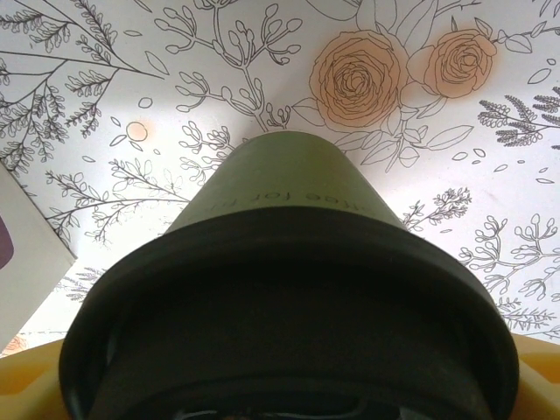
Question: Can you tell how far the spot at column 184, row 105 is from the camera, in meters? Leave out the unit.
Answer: 0.144

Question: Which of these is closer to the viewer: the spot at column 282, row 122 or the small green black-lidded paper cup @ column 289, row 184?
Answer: small green black-lidded paper cup @ column 289, row 184

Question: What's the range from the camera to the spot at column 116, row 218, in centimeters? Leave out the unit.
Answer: 17.1

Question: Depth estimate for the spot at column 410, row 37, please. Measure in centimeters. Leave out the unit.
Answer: 13.2

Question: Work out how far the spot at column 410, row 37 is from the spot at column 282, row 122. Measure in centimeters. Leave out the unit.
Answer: 6.0

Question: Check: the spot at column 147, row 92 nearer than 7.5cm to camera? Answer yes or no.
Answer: No.

